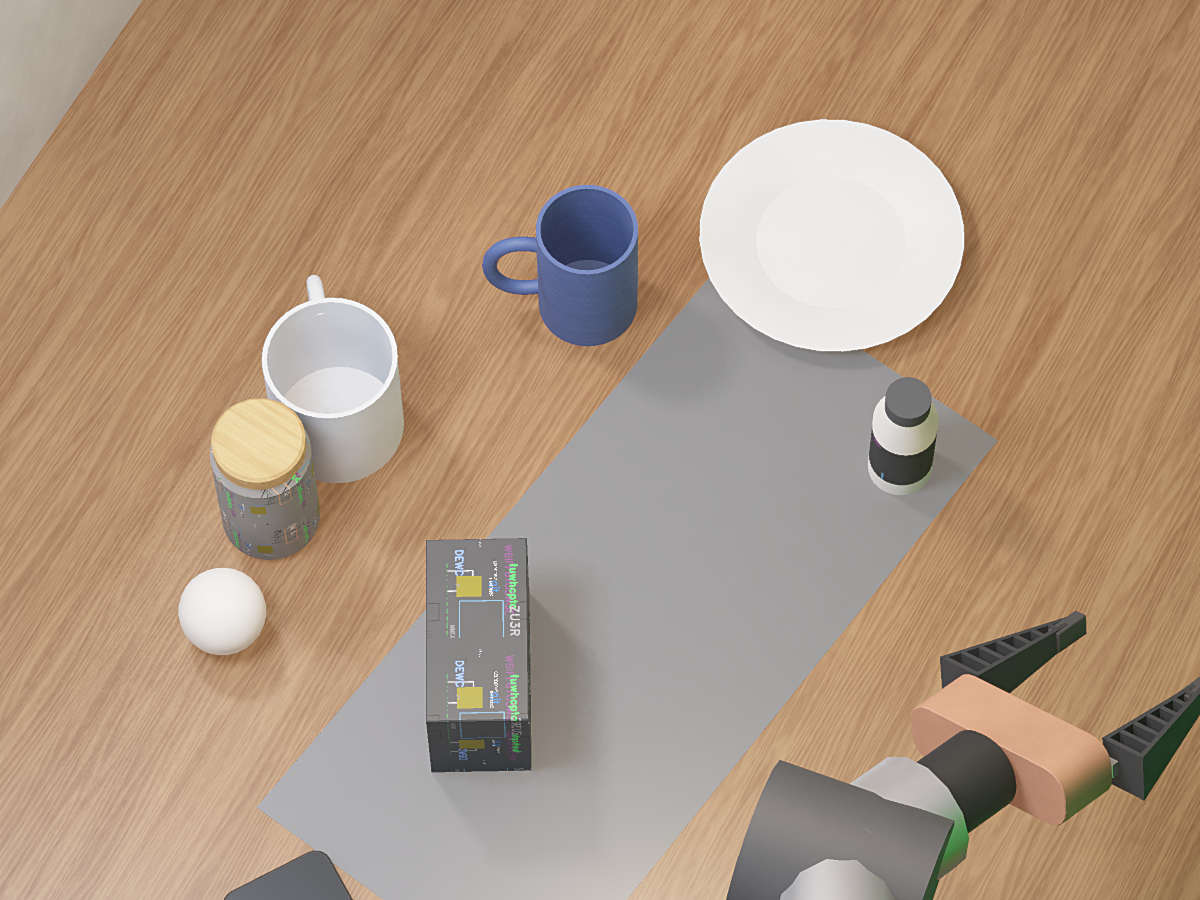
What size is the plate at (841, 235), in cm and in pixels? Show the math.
Actual span ≈ 17.9 cm
Edge pixels: (700, 235), (963, 235)
Span in the image = 963 - 700 = 263 px
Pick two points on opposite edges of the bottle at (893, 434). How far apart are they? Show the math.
Actual span ≈ 4.2 cm
Edge pixels: (871, 432), (935, 439)
Span in the image = √((935 - 871)² + (439 - 432)²) = 64 px
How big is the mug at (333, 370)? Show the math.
Actual span ≈ 12.4 cm
Edge pixels: (295, 307), (387, 461)
Span in the image = √((387 - 295)² + (461 - 307)²) = 179 px
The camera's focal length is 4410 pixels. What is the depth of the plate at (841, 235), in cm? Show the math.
Distance from the camera = focal length · actual span / span in the image = 4410 · 17.9 / 263 = 300.1 cm
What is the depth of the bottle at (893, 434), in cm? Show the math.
Distance from the camera = focal length · actual span / span in the image = 4410 · 4.2 / 64 = 289.4 cm
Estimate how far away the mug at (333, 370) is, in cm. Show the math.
Distance from the camera = focal length · actual span / span in the image = 4410 · 12.4 / 179 = 305.5 cm
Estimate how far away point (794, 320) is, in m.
2.975
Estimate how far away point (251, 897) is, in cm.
279.8
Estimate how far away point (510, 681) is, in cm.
277.8
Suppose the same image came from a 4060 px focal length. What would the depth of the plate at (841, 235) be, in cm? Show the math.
Distance from the camera = focal length · actual span / span in the image = 4060 · 17.9 / 263 = 276.3 cm
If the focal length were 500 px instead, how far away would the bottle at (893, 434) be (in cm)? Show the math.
Distance from the camera = focal length · actual span / span in the image = 500 · 4.2 / 64 = 32.8 cm
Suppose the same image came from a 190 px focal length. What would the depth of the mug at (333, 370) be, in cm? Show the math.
Distance from the camera = focal length · actual span / span in the image = 190 · 12.4 / 179 = 13.2 cm
